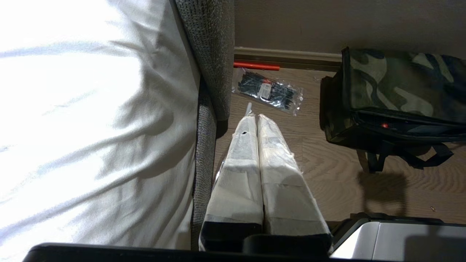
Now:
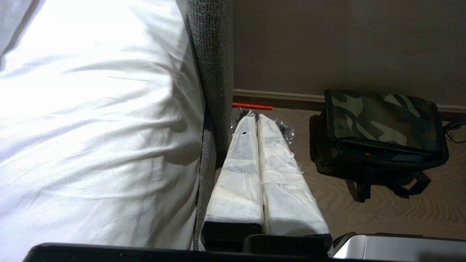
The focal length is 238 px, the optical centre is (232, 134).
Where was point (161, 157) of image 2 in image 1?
[134, 180]
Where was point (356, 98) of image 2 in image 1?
[379, 59]
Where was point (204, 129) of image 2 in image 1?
[200, 106]
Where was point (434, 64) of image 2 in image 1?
out of view
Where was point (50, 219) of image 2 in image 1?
out of view
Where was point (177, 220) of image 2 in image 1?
[166, 236]
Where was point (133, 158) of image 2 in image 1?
[86, 196]
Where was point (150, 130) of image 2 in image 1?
[112, 147]
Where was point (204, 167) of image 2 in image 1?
[201, 150]
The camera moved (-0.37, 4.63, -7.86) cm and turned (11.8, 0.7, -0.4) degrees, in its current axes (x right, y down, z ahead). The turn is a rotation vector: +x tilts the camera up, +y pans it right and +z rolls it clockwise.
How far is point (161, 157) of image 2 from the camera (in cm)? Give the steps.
In image 1: (134, 180)
Lens distortion: small
Without the rotation = (134, 180) rotated by (-11.8, -0.7, 0.4) degrees = (124, 233)
Parallax in y = 233 - 157 = 76 px
Pixels from centre = 233 - 134 = 99 px
Depth = (focal length × move down - pixels from centre × move ahead) / parallax = (238 × 4.63 - 99 × (-7.86)) / 76 = (1101.94 - (-778.14)) / 76 = 1880.08 / 76 = 24.7 cm
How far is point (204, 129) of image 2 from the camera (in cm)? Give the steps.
In image 1: (200, 106)
Lens distortion: small
Without the rotation = (200, 106) rotated by (-11.8, -0.7, 0.4) degrees = (197, 155)
Parallax in y = 155 - 129 = 26 px
Pixels from centre = 155 - 134 = 21 px
Depth = (focal length × move down - pixels from centre × move ahead) / parallax = (238 × 4.63 - 21 × (-7.86)) / 26 = (1101.94 - (-165.06)) / 26 = 1267 / 26 = 48.7 cm
